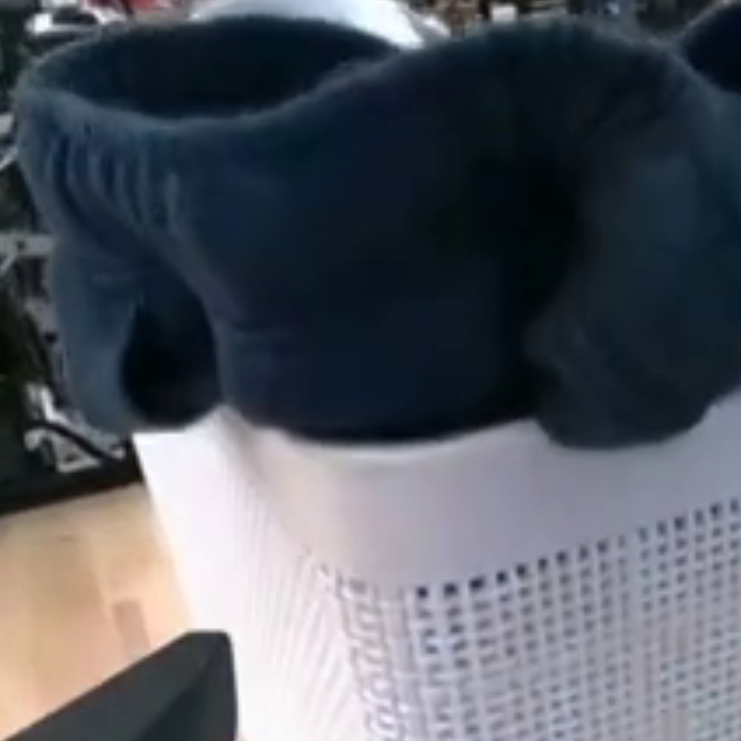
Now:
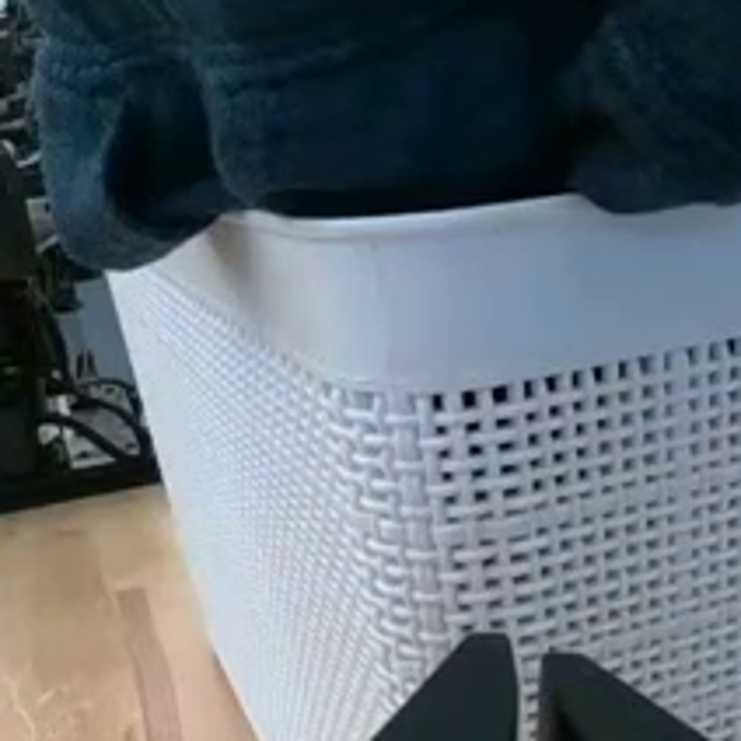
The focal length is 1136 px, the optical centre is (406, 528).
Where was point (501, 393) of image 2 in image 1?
[478, 583]
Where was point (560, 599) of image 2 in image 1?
[532, 737]
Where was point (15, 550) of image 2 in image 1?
[9, 558]
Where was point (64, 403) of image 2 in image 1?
[48, 403]
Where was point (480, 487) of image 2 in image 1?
[461, 657]
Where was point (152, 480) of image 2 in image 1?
[136, 487]
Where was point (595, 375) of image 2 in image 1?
[559, 560]
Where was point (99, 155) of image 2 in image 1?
[113, 351]
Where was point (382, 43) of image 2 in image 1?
[369, 315]
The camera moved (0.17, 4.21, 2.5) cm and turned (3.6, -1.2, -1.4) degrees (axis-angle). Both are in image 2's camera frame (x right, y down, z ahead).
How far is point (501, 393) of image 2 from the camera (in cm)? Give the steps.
Same point in image 1: (478, 583)
Lens distortion: small
Corrected for the turn = (478, 583) rotated by (-3.6, 1.2, 1.4) degrees = (500, 657)
Parallax in y = 657 − 393 = 264 px
Pixels from centre = 657 − 528 = 129 px
Depth = (focal length × move down − pixels from centre × move ahead) / parallax = (1136 × 4.21 − 129 × 2.5) / 264 = (4782.56 − 322.5) / 264 = 4460.06 / 264 = 16.9 cm
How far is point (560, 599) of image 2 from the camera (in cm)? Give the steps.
Same point in image 1: (532, 737)
Lens distortion: small
Corrected for the turn = (532, 737) rotated by (-3.6, 1.2, 1.4) degrees = (552, 816)
Parallax in y = 816 − 599 = 217 px
Pixels from centre = 816 − 528 = 288 px
Depth = (focal length × move down − pixels from centre × move ahead) / parallax = (1136 × 4.21 − 288 × 2.5) / 217 = (4782.56 − 720) / 217 = 4062.56 / 217 = 18.7 cm
